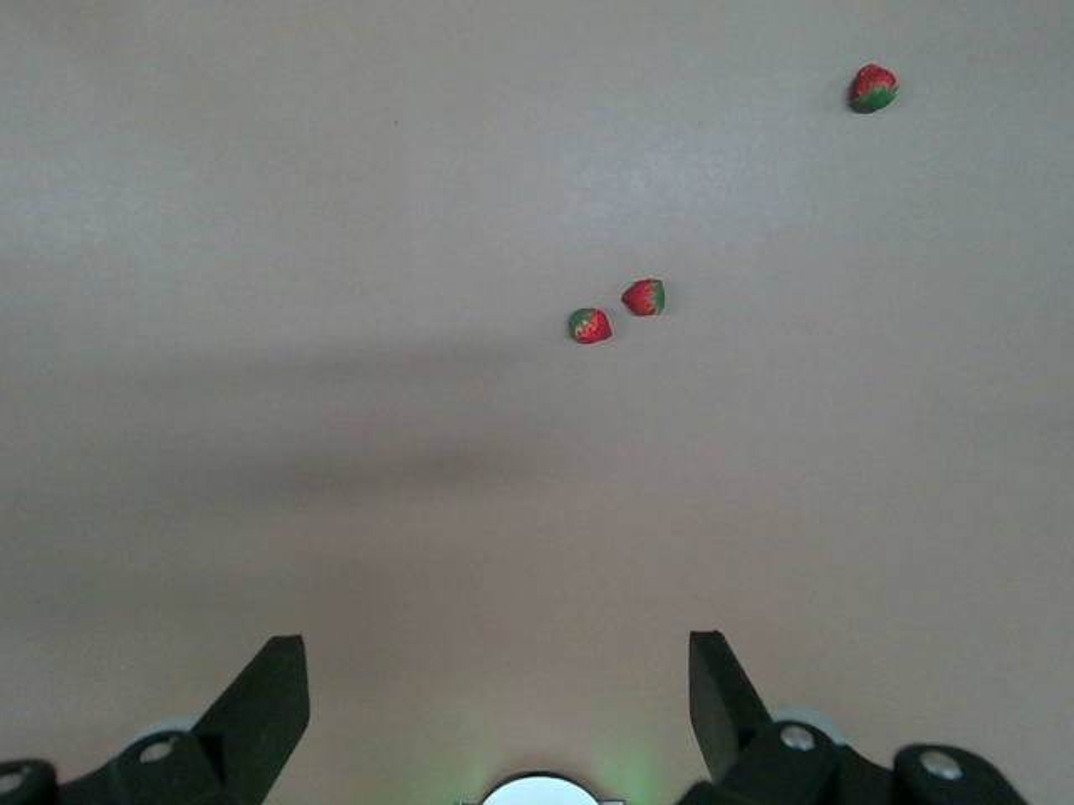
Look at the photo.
The strawberry at (875, 91) measures 34 millimeters across.
The estimated depth of the strawberry at (875, 91) from the camera is 532 millimeters.
